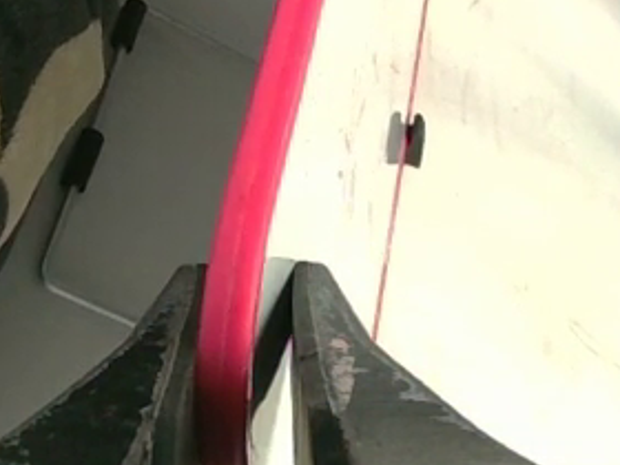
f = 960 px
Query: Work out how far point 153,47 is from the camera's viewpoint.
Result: 16.9 in
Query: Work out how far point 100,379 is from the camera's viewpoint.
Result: 3.7 in
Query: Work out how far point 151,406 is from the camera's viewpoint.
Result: 3.5 in
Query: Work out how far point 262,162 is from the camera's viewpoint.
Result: 4.6 in
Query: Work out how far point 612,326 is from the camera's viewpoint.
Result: 23.4 in
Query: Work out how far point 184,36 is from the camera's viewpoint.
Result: 17.4 in
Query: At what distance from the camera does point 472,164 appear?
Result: 22.0 in
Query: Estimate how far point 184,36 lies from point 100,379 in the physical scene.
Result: 14.4 in
